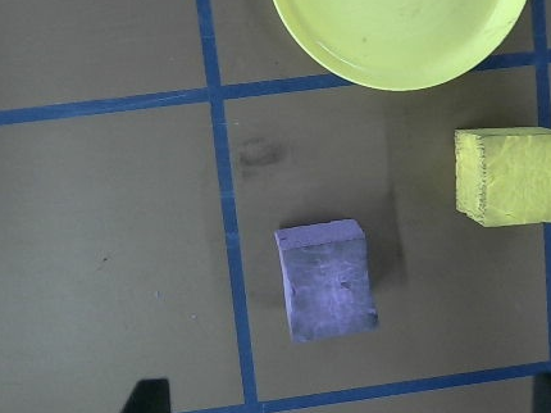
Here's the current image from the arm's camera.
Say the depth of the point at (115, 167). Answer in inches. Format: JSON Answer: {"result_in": 16.8}
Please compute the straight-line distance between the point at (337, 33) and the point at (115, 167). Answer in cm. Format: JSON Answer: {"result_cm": 18.3}
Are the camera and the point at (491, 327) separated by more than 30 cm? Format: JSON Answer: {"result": true}
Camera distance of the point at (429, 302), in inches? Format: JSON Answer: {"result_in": 17.7}
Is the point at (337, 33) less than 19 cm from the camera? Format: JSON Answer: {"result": false}
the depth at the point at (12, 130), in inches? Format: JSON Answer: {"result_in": 16.5}
